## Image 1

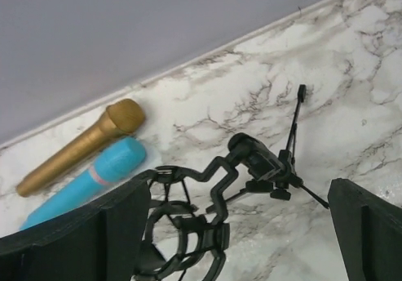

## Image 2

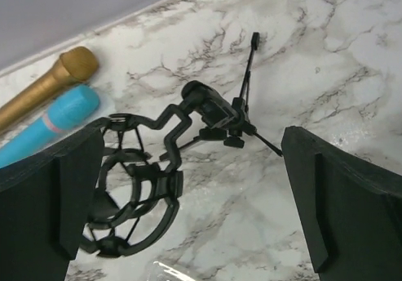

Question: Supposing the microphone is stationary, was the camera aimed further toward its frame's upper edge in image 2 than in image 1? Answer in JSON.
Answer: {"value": "no"}

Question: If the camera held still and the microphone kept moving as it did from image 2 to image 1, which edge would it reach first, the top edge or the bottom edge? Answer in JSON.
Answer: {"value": "the bottom edge"}

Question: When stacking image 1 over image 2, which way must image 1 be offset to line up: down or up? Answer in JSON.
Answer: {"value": "up"}

